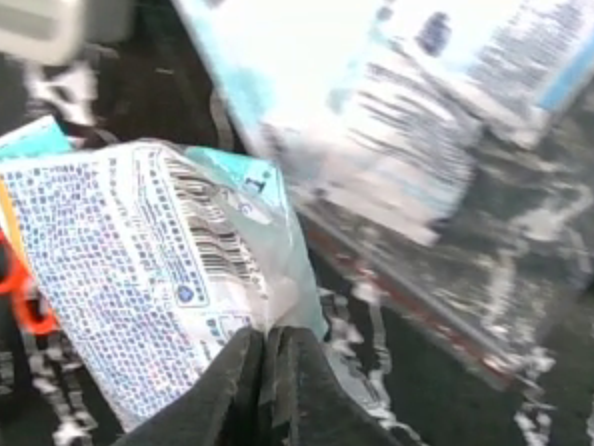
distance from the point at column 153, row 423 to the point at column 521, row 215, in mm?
around 144 millimetres
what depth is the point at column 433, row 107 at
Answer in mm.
around 215 millimetres
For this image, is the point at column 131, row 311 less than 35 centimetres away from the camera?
yes
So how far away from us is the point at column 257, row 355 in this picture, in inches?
around 5.3 inches
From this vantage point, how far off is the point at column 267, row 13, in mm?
around 231 millimetres
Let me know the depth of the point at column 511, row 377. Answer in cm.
around 22.3 centimetres
